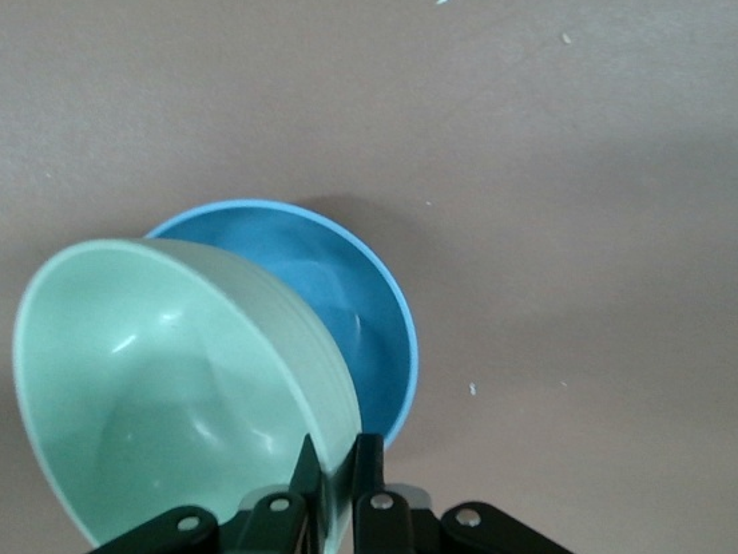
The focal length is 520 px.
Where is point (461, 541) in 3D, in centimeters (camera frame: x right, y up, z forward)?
(1.9, -5.3, 10.3)

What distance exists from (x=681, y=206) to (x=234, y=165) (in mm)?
211

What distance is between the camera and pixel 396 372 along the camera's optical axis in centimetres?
23.8

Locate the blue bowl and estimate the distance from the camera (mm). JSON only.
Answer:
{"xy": [349, 313], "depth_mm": 250}

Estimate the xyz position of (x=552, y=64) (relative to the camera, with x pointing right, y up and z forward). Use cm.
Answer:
(8.2, 9.4, 22.7)

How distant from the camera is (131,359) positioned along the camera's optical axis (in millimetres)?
188

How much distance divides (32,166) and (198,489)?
175mm

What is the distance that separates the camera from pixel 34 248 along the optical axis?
0.259 m

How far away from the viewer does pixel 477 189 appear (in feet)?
0.792

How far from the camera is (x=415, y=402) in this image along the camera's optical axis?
0.265m

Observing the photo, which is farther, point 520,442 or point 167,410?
point 520,442

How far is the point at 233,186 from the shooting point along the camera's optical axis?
248mm

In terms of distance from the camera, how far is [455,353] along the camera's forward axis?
0.850 ft

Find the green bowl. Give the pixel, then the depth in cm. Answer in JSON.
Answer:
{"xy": [175, 379], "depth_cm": 19.3}

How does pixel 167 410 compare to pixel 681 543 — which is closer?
pixel 167 410

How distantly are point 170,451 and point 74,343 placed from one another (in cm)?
5.3

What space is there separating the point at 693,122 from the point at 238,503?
0.825 ft

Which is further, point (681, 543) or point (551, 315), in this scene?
point (681, 543)

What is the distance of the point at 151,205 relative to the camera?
25.2 centimetres
